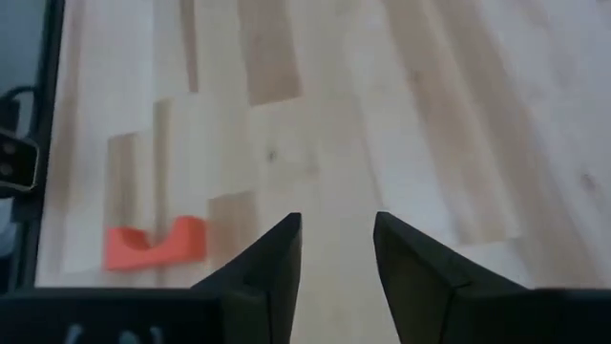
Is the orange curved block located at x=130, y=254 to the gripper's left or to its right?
Left.
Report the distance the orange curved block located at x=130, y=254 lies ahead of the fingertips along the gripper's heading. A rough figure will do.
8 cm.
